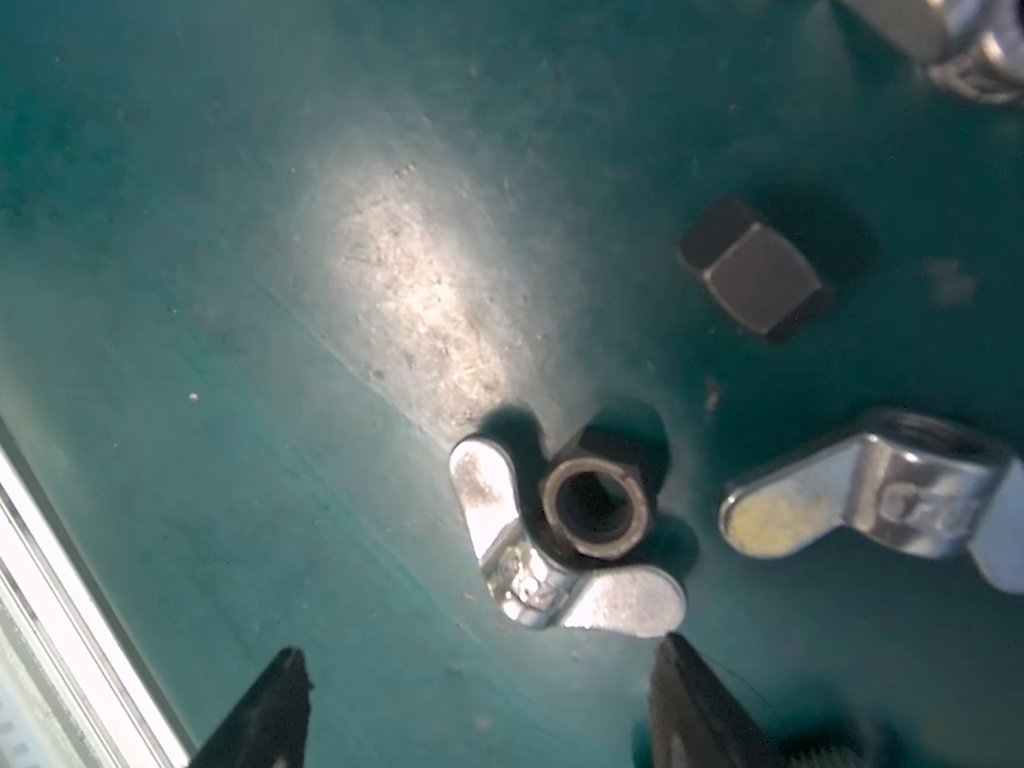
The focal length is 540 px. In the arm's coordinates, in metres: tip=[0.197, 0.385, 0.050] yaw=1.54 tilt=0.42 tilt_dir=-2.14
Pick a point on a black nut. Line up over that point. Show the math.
Black nut: at (592, 506)
Going straight down, the gripper lands at: (500, 601)
Gap right in the image ≈ 0.017 m
Gap up in the image ≈ 0.021 m
Image right, in the arm's axes = (cos(yaw), sin(yaw)) = (cos(1.54), sin(1.54)) = (0.031, 1.000)
Image up, in the arm's axes = (-sin(yaw), cos(yaw)) = (-1.000, 0.031)
Move = gap right × image right + gap up × image up = 0.017 × (0.031, 1.000) + 0.021 × (-1.000, 0.031) = (-0.020, 0.018) m
New position = tip + move = (0.197, 0.385) + (-0.020, 0.018) = (0.177, 0.403) m
Length of the move = √((-0.020)² + 0.018²) = 0.027 m
Lined up to begin with (within 0.02 m)? 0.027 ≥ 0.02, so no
